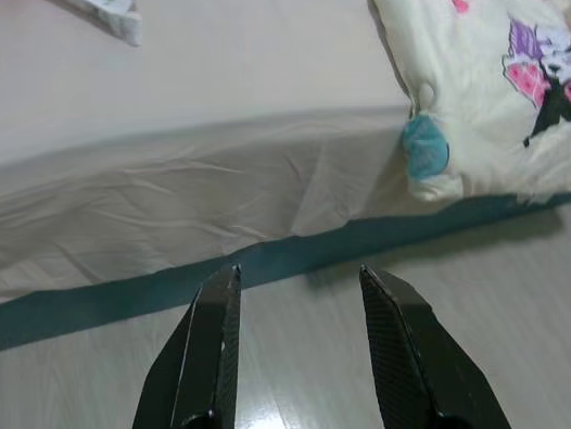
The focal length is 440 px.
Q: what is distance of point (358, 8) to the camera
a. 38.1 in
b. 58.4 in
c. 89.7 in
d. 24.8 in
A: d.
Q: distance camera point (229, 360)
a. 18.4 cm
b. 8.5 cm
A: b.
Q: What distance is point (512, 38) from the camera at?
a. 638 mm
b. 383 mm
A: a.
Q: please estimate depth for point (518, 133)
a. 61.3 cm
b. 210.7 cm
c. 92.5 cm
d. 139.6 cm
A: a.
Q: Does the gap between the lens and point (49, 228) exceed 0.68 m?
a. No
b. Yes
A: a.
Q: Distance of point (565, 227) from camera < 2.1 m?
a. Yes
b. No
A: a.
